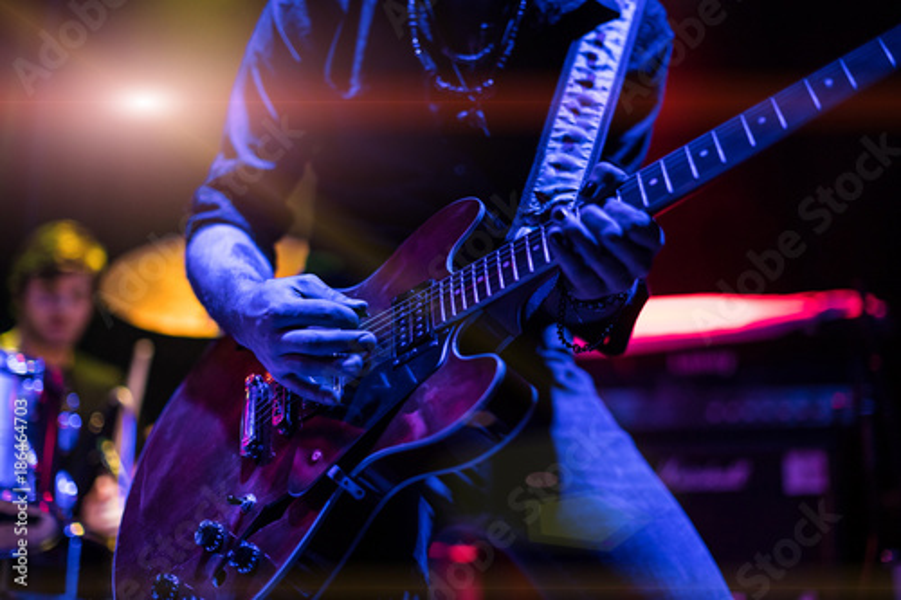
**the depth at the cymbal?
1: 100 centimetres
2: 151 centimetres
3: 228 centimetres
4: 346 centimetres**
3

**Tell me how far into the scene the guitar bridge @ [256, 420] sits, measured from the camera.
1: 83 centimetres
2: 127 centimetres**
2

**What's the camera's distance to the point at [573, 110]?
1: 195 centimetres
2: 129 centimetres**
2

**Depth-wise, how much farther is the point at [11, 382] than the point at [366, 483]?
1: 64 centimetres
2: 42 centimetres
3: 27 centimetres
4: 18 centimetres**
1

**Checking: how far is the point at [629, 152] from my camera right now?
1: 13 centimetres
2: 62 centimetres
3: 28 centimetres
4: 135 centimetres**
4

